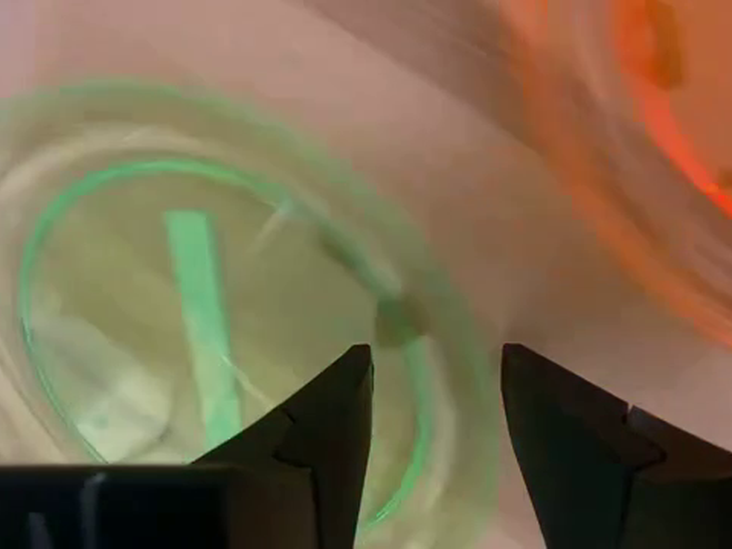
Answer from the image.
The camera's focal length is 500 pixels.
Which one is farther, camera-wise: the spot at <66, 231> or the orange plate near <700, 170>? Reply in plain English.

Of the two, the spot at <66, 231> and the orange plate near <700, 170>, the farther is the spot at <66, 231>.

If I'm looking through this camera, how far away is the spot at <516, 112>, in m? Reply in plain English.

The estimated depth of the spot at <516, 112> from the camera is 0.091 m.

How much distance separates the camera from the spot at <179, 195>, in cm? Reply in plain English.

The spot at <179, 195> sits 12.0 cm from the camera.

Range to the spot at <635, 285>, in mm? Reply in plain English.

In camera coordinates, the spot at <635, 285> has a depth of 96 mm.

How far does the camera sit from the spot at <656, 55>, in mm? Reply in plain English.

Seen from the camera, the spot at <656, 55> lies at a depth of 80 mm.

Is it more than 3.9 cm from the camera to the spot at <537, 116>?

yes

